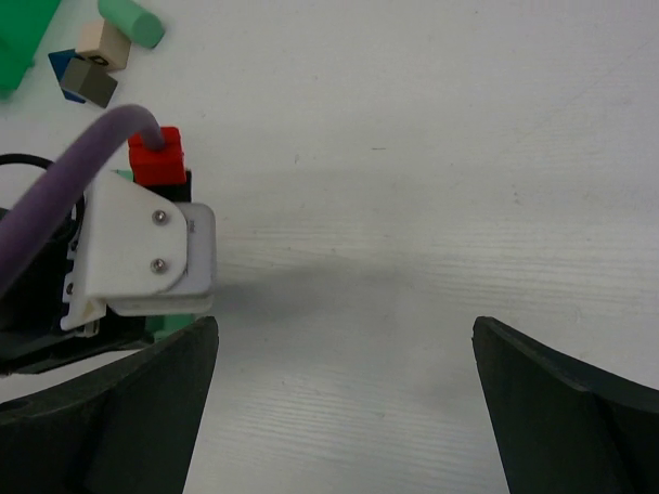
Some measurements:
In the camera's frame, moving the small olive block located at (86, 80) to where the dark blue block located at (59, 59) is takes 3.7 centimetres left, 2.8 centimetres up and 1.9 centimetres forward.
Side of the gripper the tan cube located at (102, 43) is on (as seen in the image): left
